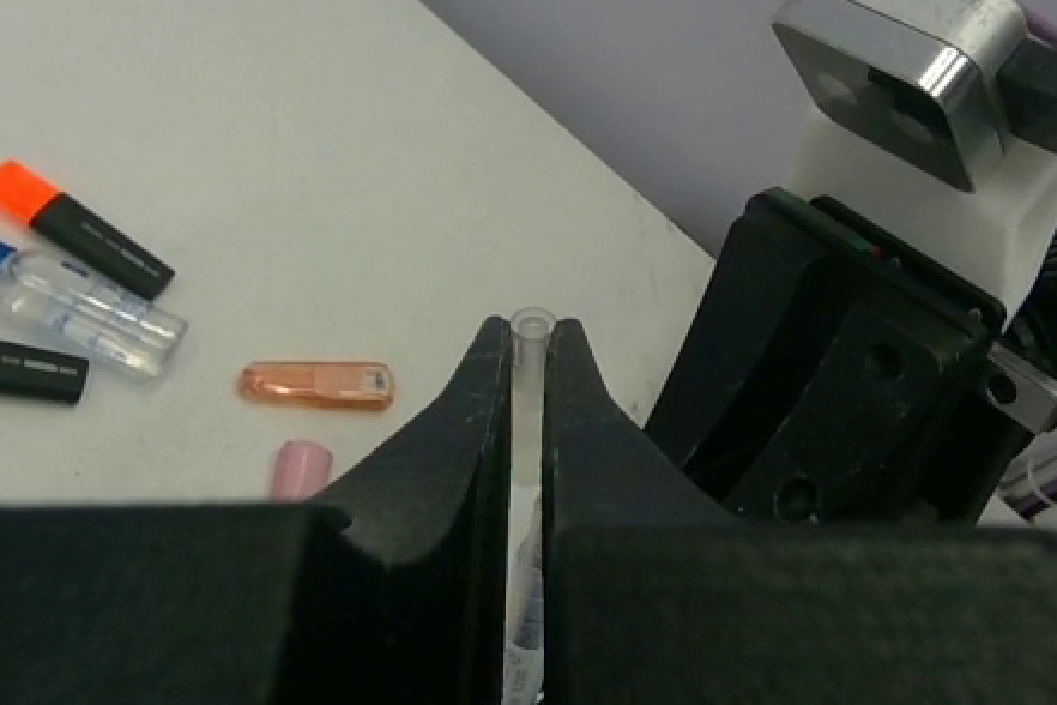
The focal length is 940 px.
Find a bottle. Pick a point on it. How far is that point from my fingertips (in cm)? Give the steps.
Where the fingertips would meet: at (526, 380), depth ≈ 14.8 cm
Bottle: at (49, 291), depth ≈ 45.5 cm
Forward = object depth − fingertip depth = 45.5 − 14.8 = 30.7 cm
Right of the fingertips ≈ -25.1 cm
Down from the fingertips ≈ 0.8 cm
Total distance = √(forward² + right² + down²) = √(30.7² + (-25.1)² + 0.8²) = 39.7 cm
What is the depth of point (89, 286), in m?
0.462
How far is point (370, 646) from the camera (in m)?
0.049
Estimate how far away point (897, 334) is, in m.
0.178
